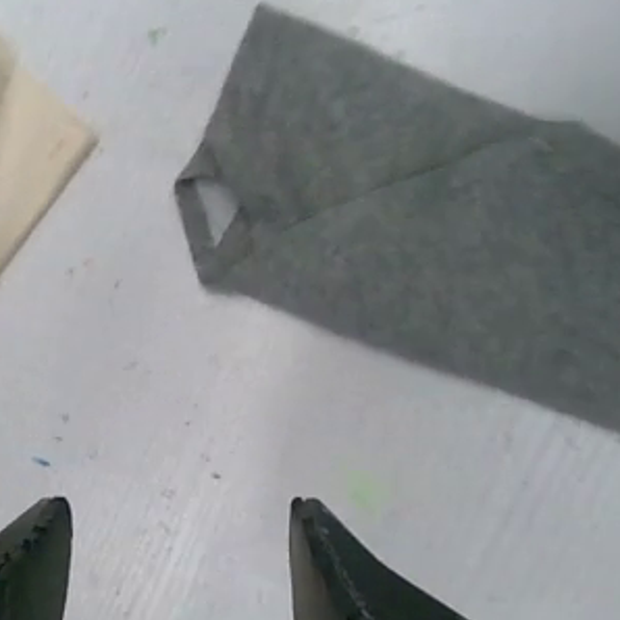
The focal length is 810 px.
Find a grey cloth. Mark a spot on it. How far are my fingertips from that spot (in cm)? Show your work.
Where the fingertips would meet: pixel (182, 511), depth ≈ 14.8 cm
Grey cloth: pixel (479, 240), depth ≈ 26.7 cm
Forward = object depth − fingertip depth = 26.7 − 14.8 = 11.9 cm
Right of the fingertips ≈ 9.1 cm
Down from the fingertips ≈ -6.9 cm
Distance = √(forward² + right² + down²) = √(11.9² + 9.1² + (-6.9)²) = 16.5 cm
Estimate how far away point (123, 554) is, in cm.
27.9
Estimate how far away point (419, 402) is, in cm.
26.9
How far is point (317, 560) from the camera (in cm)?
11.1
